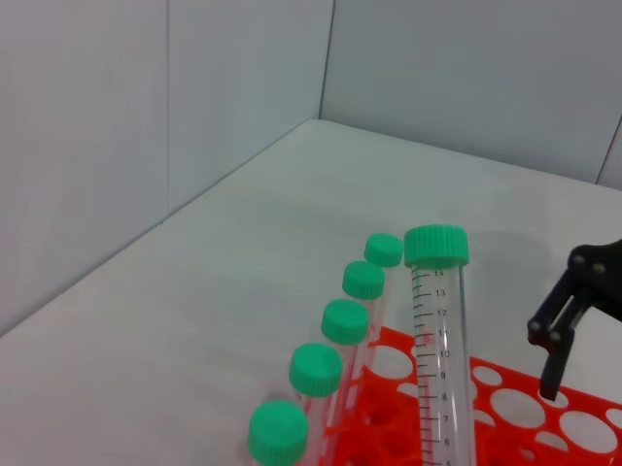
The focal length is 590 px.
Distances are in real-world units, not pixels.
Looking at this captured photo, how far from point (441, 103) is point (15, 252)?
0.574 meters

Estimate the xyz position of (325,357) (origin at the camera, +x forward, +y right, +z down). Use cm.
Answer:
(23.8, 0.8, 4.9)

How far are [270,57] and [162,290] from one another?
31.3cm

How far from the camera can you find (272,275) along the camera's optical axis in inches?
19.13

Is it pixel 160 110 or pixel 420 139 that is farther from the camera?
pixel 420 139

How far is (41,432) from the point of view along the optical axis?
326mm

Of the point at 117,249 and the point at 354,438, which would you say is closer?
the point at 354,438

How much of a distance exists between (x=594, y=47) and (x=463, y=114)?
165mm

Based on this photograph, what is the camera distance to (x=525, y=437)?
0.300m

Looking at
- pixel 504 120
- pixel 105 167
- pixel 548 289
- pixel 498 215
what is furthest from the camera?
pixel 504 120

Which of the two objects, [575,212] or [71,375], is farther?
[575,212]

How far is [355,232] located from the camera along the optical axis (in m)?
0.567

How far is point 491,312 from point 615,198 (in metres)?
0.345

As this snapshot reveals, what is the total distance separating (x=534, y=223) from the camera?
634mm

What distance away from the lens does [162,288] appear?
0.451 m

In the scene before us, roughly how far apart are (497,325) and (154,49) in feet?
1.106

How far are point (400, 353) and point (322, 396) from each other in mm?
142

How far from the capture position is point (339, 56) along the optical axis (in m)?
0.803

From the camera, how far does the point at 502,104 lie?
29.75 inches

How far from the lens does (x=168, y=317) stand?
1.387 feet

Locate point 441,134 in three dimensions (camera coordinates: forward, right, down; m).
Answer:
(0.799, 0.185, -0.136)

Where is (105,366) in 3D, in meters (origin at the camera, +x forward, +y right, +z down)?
(0.375, -0.125, 0.082)

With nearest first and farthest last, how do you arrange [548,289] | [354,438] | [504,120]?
1. [354,438]
2. [548,289]
3. [504,120]
